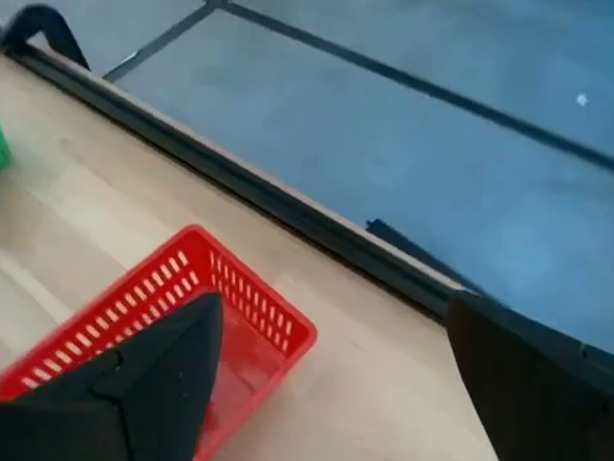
### In photo terms, if a rope tied to the red basket located at 190,267 is pulled leftwards, does the red basket located at 190,267 move away from the centre or toward the centre?
Options: away from the centre | toward the centre
away from the centre

### Would the red basket located at 190,267 mostly fit inside a crop of the image's right half?
Options: yes | no
no

